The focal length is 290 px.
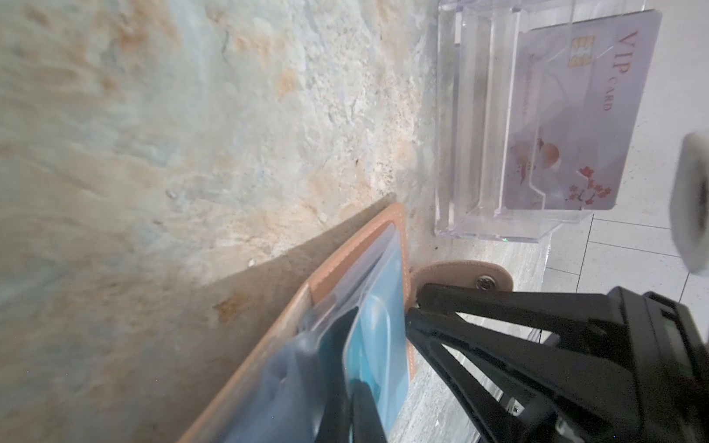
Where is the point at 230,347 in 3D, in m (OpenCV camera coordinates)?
(-0.033, 0.031, 0.077)

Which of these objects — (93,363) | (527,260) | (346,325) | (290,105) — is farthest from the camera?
(527,260)

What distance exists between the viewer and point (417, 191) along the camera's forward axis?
0.134 metres

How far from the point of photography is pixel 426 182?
139mm

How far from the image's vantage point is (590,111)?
0.482ft

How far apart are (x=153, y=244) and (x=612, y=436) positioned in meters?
0.145

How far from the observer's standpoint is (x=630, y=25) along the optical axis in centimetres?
13.2

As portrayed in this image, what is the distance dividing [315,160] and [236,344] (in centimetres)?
5.3

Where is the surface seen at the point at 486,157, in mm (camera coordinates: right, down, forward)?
(74, -33, 167)

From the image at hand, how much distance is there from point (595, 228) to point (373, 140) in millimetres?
601

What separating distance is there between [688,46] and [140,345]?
0.662m

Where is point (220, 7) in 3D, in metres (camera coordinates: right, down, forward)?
(-0.029, -0.042, 0.062)

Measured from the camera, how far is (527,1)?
0.132 meters

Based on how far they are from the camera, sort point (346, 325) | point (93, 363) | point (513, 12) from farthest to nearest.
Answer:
point (513, 12)
point (346, 325)
point (93, 363)

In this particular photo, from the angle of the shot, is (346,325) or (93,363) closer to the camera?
(93,363)

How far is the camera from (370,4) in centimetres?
9.3

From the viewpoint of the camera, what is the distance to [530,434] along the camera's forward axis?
125mm

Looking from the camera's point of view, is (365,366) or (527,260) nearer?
(365,366)

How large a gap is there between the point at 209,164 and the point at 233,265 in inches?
0.95

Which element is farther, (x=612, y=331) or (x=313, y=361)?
(x=612, y=331)

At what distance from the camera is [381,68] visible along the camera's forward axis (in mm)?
102

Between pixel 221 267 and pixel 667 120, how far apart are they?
627 millimetres

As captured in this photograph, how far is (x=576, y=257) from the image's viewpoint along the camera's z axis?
1.821 feet
